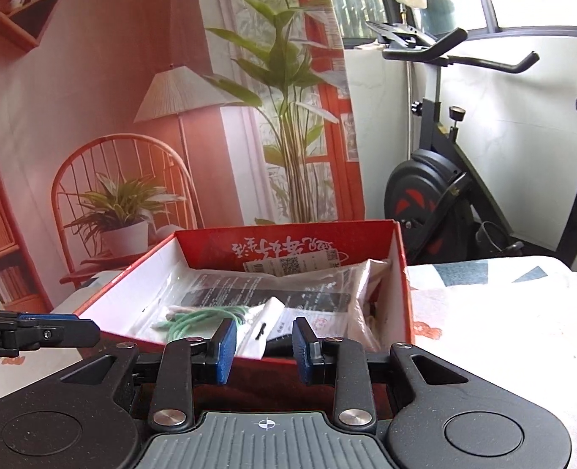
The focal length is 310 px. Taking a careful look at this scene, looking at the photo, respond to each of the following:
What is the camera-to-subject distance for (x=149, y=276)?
15.36 inches

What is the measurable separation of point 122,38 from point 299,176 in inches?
26.05

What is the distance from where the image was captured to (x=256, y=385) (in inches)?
7.75

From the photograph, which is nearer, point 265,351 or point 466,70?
point 265,351

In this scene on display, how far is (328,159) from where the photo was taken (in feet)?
3.125

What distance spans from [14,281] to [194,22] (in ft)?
3.164

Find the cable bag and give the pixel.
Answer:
[267,319]

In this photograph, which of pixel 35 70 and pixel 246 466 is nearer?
pixel 246 466

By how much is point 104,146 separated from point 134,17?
0.378 metres

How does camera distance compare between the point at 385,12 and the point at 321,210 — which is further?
the point at 385,12

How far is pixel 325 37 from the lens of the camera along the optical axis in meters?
0.827

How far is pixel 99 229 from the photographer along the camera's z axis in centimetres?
79.7

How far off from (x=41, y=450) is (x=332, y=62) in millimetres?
1016

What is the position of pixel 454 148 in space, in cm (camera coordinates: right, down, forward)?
(54.4, -28.5, 90.6)

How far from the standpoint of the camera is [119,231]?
0.821 m

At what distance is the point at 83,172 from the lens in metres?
0.731

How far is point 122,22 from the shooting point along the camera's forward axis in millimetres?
630

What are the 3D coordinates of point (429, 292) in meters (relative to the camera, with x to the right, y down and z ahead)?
(0.218, 0.086, 0.447)
